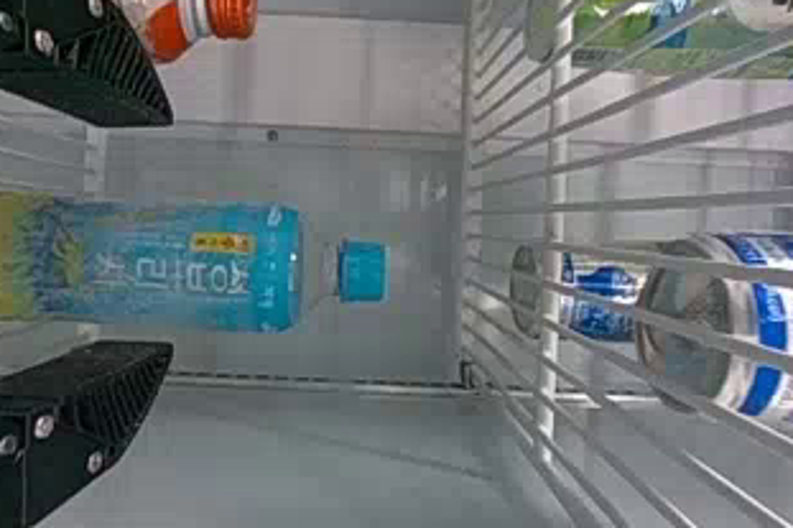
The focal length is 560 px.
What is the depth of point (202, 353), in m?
0.417
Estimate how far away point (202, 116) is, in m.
0.413
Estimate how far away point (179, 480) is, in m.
0.248
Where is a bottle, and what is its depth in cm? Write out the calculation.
Position in the image: (205, 266)
Opposite edges: (163, 325), (169, 205)
Span in pixels = sqrt((169 - 163)^2 + (325 - 205)^2) = 120 px
Actual span: about 5.7 cm
Distance = focal length * actual span / span in pixels = 560 * 5.7 / 120 = 26.6 cm
